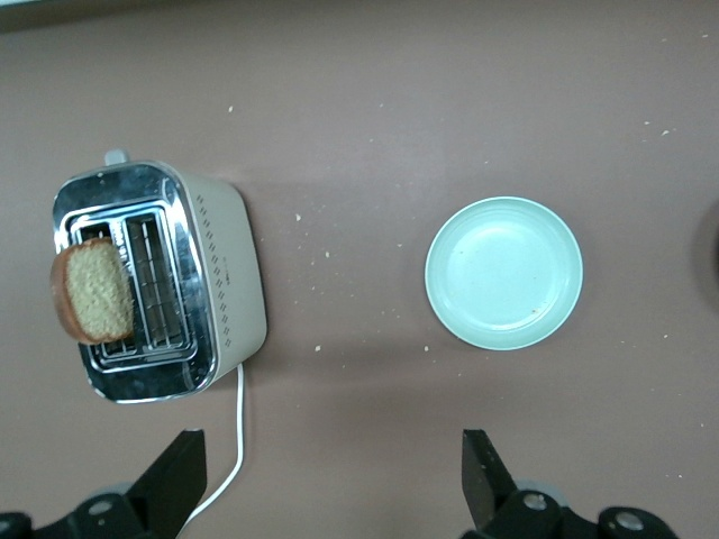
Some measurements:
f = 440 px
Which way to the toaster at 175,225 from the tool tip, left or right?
The toaster at 175,225? left.
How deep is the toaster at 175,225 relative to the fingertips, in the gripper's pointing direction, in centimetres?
28 cm or so.
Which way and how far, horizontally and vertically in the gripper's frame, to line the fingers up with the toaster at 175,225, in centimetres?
You'd move 18 cm to the left and 9 cm up.
